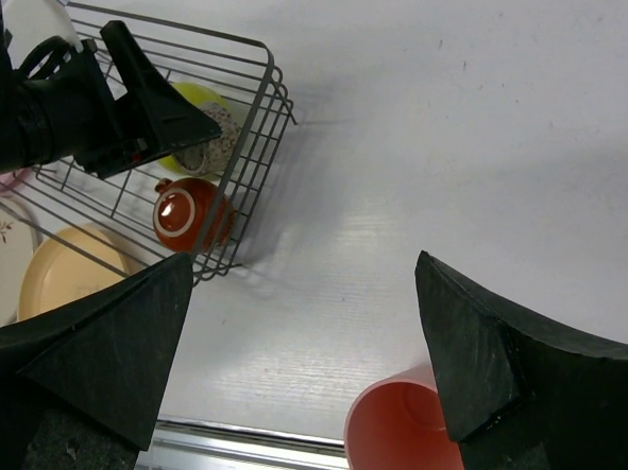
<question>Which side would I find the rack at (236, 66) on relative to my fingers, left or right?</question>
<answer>left</answer>
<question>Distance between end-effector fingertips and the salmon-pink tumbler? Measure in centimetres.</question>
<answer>26.0cm</answer>
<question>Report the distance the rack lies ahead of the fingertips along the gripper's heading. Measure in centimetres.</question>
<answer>39.5cm</answer>
